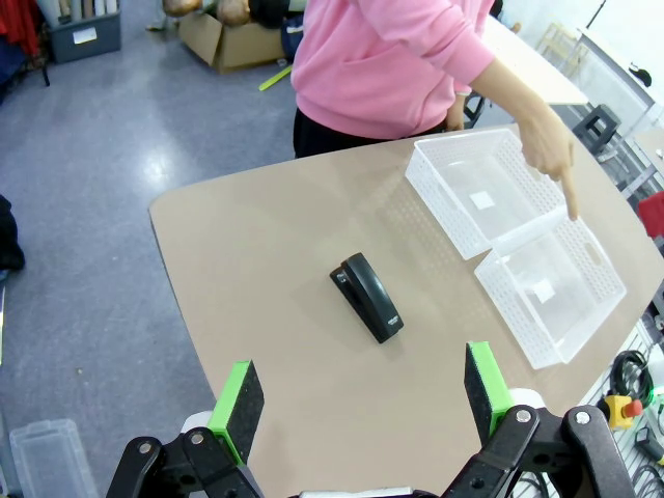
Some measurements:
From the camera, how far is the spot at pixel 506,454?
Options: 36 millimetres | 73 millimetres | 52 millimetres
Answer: 73 millimetres
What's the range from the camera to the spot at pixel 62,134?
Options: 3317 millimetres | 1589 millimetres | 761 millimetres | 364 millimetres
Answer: 1589 millimetres
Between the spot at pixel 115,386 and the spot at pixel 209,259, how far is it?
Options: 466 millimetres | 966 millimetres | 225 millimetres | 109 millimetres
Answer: 966 millimetres
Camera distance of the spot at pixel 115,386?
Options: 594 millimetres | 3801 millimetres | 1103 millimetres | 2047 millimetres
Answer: 1103 millimetres
